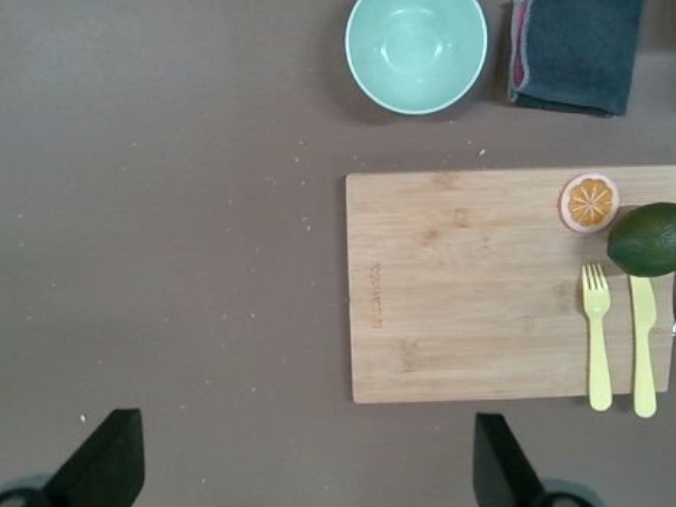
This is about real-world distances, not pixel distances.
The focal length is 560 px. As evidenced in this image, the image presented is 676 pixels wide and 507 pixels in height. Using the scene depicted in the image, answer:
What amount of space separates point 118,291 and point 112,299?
0.012m

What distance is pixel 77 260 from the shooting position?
57.3cm

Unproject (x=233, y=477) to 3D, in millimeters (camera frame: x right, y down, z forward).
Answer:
(-114, 245, 632)

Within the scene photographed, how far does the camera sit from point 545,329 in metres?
0.566

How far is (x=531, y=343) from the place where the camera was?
1.871 feet

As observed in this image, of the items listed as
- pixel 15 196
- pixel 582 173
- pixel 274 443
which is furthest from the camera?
pixel 274 443

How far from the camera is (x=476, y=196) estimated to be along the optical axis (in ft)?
1.750

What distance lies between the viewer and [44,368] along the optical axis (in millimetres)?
604

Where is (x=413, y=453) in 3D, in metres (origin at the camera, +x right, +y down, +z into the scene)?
(0.082, 0.217, 0.620)

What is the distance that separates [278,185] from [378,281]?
136 mm

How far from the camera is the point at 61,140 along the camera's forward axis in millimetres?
543

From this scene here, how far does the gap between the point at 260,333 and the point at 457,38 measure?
1.131ft

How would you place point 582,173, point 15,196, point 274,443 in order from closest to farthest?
point 582,173 < point 15,196 < point 274,443

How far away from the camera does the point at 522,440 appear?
0.612 metres

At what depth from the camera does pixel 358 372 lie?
58.4 centimetres

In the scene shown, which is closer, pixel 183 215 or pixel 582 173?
pixel 582 173

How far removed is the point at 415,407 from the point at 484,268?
171 mm

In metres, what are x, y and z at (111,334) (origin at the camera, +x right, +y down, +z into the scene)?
(-0.235, 0.084, 0.593)

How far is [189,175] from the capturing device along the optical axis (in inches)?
21.62

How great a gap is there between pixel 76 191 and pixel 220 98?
17.1 cm

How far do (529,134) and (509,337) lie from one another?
0.668ft

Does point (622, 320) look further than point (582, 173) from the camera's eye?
Yes
